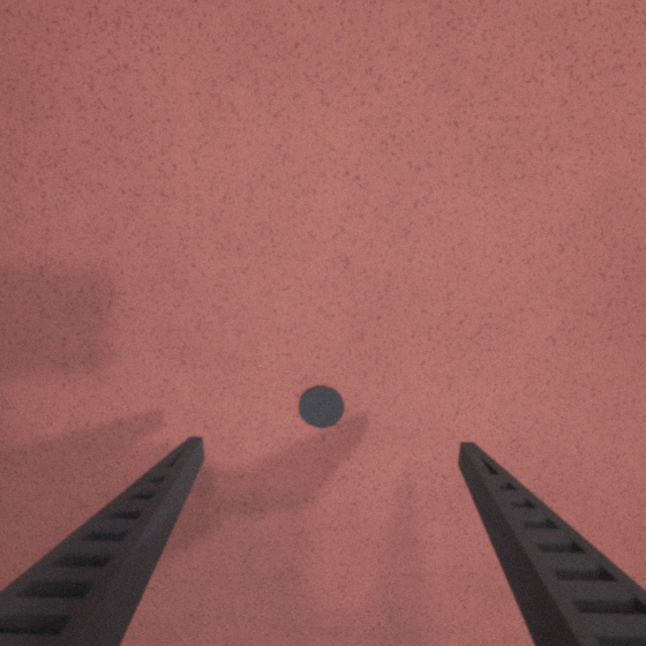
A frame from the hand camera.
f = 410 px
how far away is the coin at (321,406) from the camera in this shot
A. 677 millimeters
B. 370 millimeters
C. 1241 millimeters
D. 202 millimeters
D. 202 millimeters
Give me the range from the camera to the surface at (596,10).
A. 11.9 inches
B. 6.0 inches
B. 6.0 inches
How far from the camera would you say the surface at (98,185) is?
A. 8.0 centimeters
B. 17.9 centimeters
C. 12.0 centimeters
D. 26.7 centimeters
B. 17.9 centimeters
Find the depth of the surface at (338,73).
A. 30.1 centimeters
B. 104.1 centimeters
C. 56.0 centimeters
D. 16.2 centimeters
D. 16.2 centimeters
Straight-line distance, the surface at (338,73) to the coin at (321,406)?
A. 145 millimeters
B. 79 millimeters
A. 145 millimeters
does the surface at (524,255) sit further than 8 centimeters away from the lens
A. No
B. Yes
B. Yes
